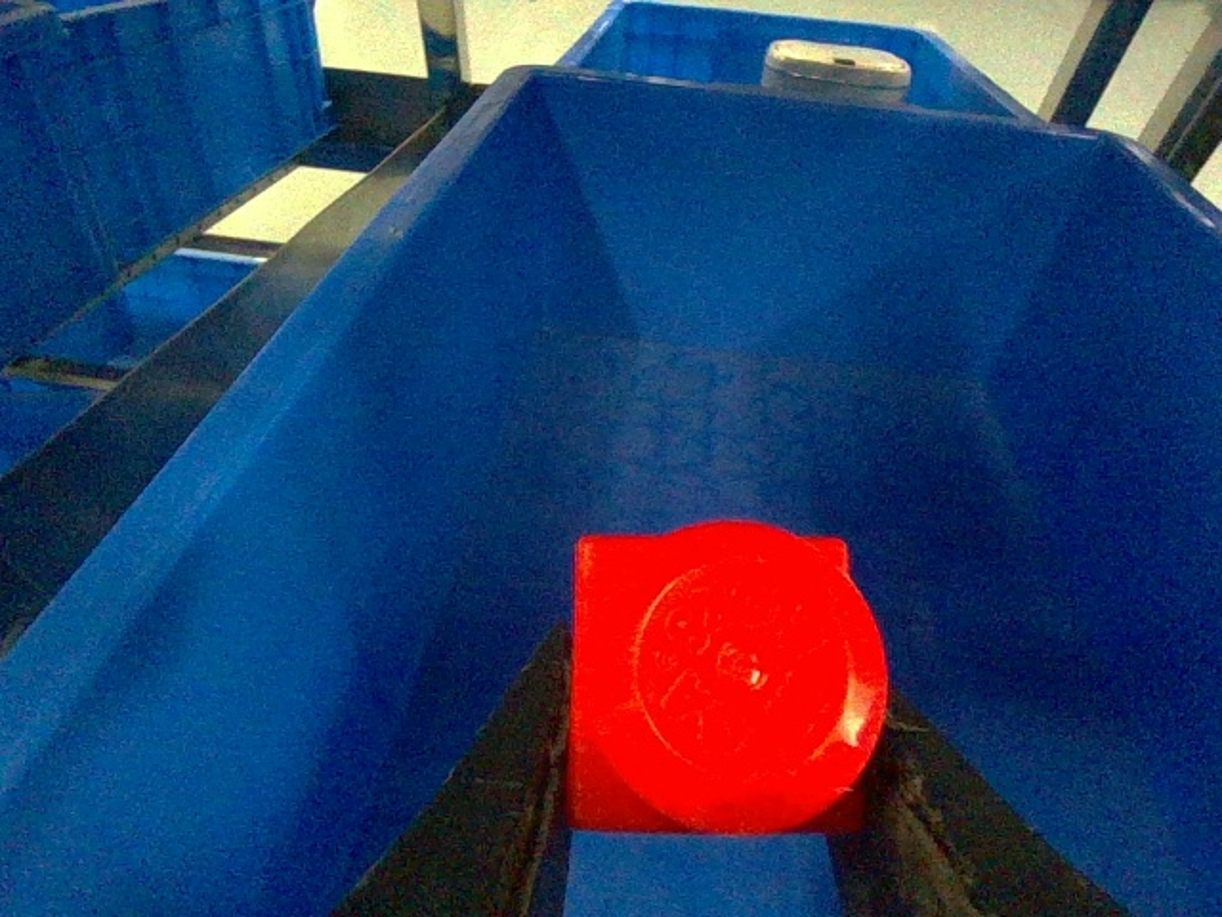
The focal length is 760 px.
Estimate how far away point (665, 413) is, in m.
0.484
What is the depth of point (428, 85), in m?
0.828
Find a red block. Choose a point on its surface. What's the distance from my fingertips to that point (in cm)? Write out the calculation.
Where the fingertips would meet: at (690, 647), depth ≈ 10.1 cm
Red block: at (726, 677), depth ≈ 7.3 cm
Ahead = object depth − fingertip depth = 7.3 − 10.1 = -2.8 cm
Right of the fingertips ≈ 0.1 cm
Down from the fingertips ≈ -0.3 cm
Total distance = √(ahead² + right² + down²) = √((-2.8)² + 0.1² + (-0.3)²) = 2.8 cm
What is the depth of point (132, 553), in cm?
15.2
